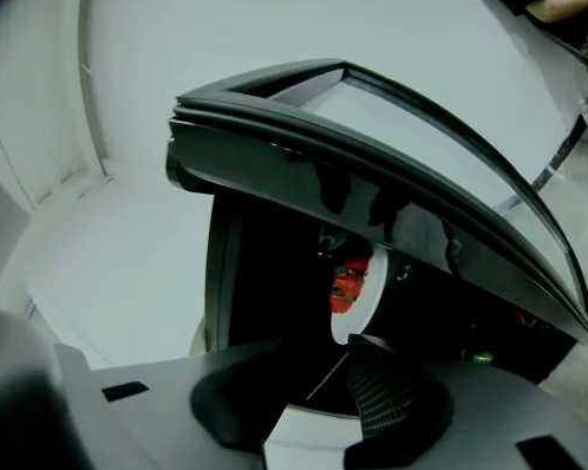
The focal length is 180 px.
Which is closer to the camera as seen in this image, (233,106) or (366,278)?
(233,106)

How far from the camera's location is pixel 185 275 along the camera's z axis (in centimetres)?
77.9

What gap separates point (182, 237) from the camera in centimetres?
90.6

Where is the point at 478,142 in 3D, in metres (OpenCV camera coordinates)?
(0.402, -0.226, 0.252)

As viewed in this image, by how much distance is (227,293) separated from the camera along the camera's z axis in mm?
175

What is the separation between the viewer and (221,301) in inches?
7.02

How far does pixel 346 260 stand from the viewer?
0.687ft

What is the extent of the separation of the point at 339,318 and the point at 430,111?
1.434 feet

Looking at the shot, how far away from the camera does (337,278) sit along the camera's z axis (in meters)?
0.216

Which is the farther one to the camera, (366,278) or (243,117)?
(366,278)

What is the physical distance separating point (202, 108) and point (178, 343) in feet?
2.689

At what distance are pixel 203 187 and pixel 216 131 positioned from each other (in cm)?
5.4

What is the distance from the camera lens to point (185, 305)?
0.694 metres

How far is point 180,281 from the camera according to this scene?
2.483ft

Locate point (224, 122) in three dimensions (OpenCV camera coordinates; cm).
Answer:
(-3.1, -4.8, 7.1)

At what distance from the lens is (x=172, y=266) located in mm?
798

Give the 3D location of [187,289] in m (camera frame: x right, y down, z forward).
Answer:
(-0.481, 0.233, 0.737)

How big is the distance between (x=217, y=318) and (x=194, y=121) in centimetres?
18.8

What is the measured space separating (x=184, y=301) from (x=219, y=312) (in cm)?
67.9

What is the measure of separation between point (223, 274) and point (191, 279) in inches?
29.37
